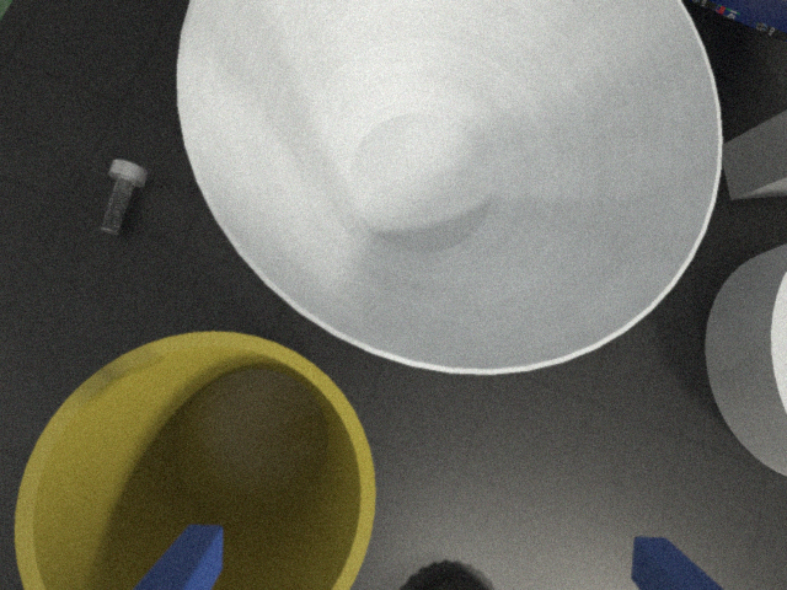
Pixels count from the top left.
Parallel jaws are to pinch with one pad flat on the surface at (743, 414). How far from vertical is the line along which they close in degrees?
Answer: 83 deg
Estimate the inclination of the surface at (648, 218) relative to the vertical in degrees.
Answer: 31 deg
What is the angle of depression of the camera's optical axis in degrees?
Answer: 77 deg
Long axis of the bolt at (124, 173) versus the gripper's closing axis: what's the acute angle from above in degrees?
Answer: 80 deg
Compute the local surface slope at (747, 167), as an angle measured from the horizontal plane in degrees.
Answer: 90 deg
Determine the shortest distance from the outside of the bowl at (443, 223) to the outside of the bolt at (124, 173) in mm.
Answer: 71 millimeters
